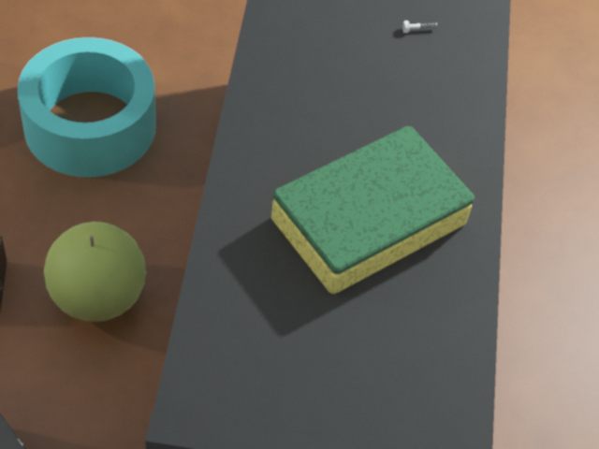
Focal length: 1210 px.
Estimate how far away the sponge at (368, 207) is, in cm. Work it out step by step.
True size ≈ 9.6 cm
Edges: (294, 247), (446, 166)
Size in the image = √((446 - 294)² + (247 - 166)²) = 172 px
Distance from the camera = focal length × true size / size in the image = 1210 × 9.6 / 172 = 67.5 cm
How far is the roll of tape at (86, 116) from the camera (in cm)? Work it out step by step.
True size ≈ 11.7 cm
Edges: (84, 37), (89, 176)
Size in the image = √((89 - 84)² + (176 - 37)²) = 139 px
Distance from the camera = focal length × true size / size in the image = 1210 × 11.7 / 139 = 101.8 cm
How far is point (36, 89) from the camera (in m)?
0.949
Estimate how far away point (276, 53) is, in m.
0.738
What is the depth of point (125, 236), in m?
0.863
